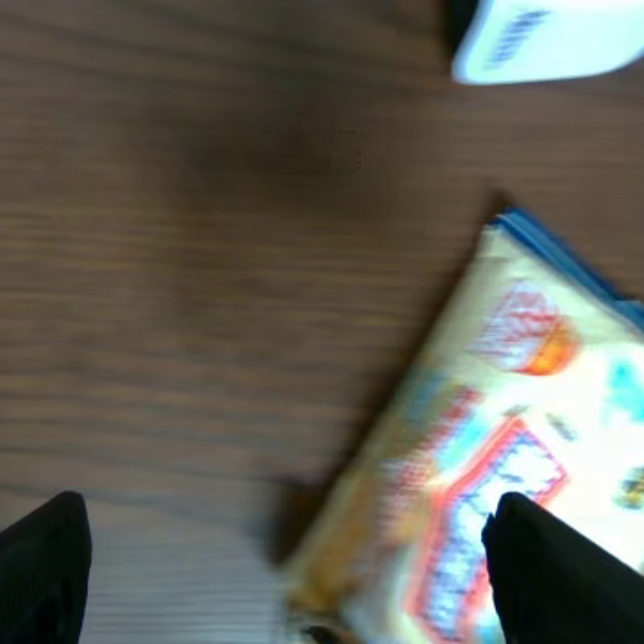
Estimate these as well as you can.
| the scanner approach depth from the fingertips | 0.163 meters |
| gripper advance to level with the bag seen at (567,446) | 0.102 meters |
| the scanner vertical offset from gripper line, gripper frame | 0.074 meters up |
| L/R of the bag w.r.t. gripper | right |
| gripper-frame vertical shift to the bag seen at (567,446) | 0.063 meters down |
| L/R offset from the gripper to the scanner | 0.100 meters to the right |
